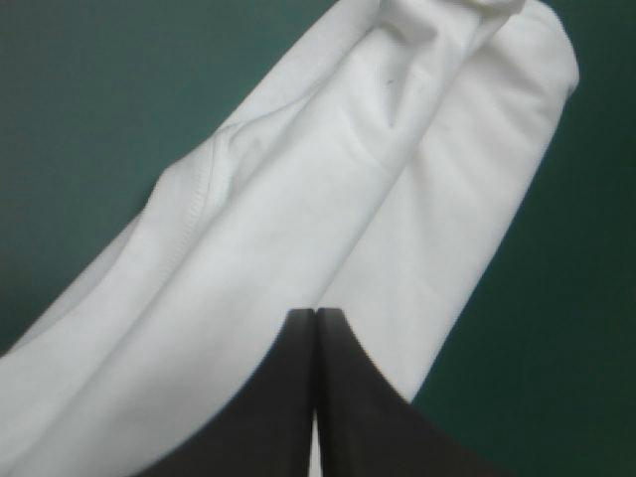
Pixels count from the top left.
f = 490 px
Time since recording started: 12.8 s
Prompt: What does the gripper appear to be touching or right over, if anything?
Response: White fabric

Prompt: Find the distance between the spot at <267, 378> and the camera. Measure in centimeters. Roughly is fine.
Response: 8 centimeters

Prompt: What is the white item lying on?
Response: The white cloth is lying on a dark green surface.

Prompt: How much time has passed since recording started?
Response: 12.8 seconds

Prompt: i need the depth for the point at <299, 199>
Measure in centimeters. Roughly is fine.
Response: 21 centimeters

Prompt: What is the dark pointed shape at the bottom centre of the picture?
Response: Part of the gripper

